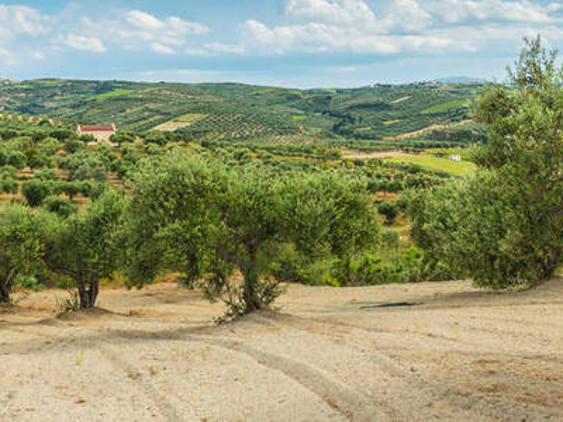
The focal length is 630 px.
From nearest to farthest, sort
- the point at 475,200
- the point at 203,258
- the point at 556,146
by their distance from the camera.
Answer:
the point at 556,146
the point at 203,258
the point at 475,200

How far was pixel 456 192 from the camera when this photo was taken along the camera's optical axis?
29.5 metres

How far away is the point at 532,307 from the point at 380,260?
27153 millimetres

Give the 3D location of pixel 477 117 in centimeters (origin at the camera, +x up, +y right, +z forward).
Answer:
(226, 471, 1449)

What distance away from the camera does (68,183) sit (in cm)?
7691

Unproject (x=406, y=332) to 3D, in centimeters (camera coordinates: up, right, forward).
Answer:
(-362, 371, 1826)

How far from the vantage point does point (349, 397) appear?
1207 cm

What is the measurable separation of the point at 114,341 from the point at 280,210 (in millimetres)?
6633

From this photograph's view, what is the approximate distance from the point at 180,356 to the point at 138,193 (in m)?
7.44

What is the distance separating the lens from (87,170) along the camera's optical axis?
280 ft

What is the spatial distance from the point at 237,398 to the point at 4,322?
19.1 metres

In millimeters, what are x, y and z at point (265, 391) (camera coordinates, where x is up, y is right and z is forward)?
(-3684, -282, 13006)

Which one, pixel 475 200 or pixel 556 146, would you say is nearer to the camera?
pixel 556 146

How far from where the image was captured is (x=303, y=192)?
2226 cm

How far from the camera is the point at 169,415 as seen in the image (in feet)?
39.6

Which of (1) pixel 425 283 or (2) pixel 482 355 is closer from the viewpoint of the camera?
(2) pixel 482 355

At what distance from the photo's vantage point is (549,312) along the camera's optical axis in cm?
2024

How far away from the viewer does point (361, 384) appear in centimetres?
1280

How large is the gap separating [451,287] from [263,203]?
15409 mm

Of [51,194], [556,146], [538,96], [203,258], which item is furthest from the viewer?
[51,194]

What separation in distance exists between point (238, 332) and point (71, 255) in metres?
13.2

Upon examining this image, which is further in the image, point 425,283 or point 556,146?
point 425,283

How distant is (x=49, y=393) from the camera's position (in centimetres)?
1413
